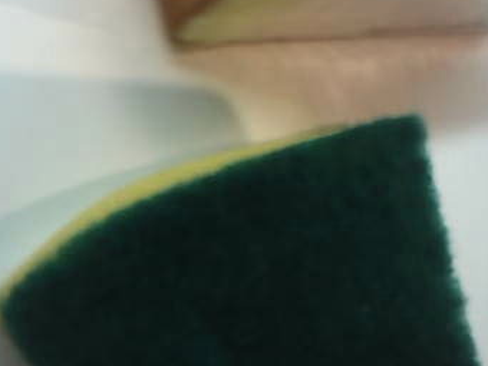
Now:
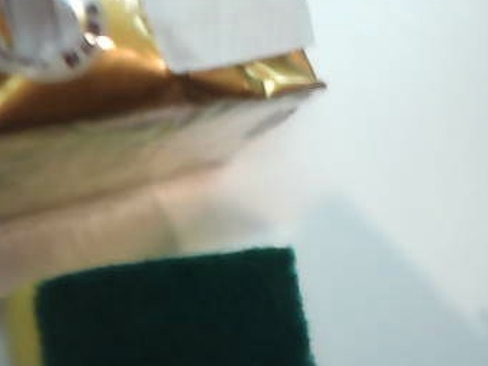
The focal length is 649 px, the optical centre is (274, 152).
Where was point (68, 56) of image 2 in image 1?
out of view
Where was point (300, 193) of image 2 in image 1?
out of view
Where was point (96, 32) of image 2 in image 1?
out of view
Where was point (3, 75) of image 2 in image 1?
out of view
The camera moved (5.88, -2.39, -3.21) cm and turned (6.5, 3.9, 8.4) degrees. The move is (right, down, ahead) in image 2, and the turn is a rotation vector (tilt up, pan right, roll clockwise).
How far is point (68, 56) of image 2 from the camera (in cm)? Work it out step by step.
Same point in image 1: out of view, so can't triangulate
Depth by eye ~ 12.2 cm
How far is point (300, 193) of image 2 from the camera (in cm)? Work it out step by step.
Same point in image 1: out of view, so can't triangulate
Depth by eye ~ 22.5 cm
